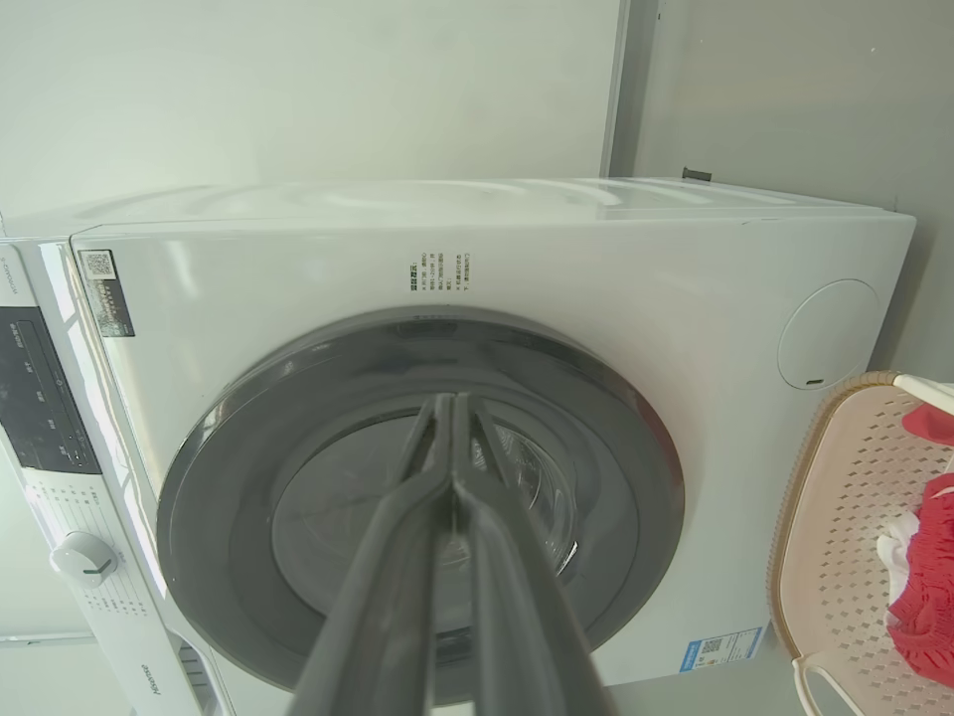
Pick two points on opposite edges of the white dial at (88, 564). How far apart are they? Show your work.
Real size ≈ 5.8 cm
Edges: (64, 539), (104, 580)
Apparent size = √((104 − 64)² + (580 − 539)²) = 57 px
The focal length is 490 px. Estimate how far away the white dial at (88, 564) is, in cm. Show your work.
Depth = focal length × real size / apparent size = 490 × 5.8 / 57 = 49.9 cm
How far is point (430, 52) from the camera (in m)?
0.818
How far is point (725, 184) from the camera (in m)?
0.693
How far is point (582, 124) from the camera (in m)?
0.909
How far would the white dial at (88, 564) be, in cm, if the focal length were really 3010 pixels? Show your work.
Depth = focal length × real size / apparent size = 3010 × 5.8 / 57 = 306.3 cm
